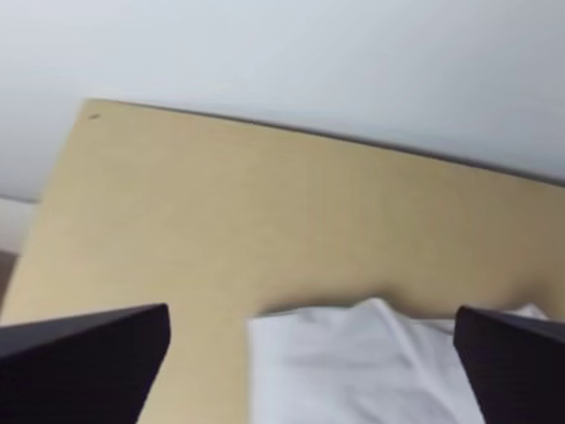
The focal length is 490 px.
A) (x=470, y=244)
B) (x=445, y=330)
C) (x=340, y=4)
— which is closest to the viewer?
(x=340, y=4)

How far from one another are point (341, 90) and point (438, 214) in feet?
0.60

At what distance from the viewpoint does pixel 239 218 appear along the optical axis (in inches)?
20.41

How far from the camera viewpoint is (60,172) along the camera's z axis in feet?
1.71

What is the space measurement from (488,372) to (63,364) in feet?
0.26

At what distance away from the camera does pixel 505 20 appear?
0.40 m

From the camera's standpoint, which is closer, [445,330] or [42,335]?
[42,335]

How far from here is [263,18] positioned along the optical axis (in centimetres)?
44.8

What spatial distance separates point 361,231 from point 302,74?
18.3 centimetres

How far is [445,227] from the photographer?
21.24 inches

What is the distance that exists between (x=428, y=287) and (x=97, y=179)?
386mm

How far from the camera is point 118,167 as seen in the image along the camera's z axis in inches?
20.93

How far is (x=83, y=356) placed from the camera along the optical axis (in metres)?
0.07

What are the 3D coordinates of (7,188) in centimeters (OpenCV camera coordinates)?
(-54.7, -4.2, 85.1)

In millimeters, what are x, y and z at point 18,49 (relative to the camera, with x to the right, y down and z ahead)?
(-326, -194, 506)

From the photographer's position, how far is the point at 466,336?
0.10 meters

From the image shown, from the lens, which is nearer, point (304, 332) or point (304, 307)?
point (304, 332)

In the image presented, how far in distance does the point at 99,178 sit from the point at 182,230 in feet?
0.39

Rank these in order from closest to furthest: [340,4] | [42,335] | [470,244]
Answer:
[42,335]
[340,4]
[470,244]

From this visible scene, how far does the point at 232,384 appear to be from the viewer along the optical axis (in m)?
0.44

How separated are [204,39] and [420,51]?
0.731 ft

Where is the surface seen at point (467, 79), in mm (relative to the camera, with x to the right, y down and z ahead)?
(199, -144, 483)

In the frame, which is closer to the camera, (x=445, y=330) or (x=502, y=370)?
(x=502, y=370)
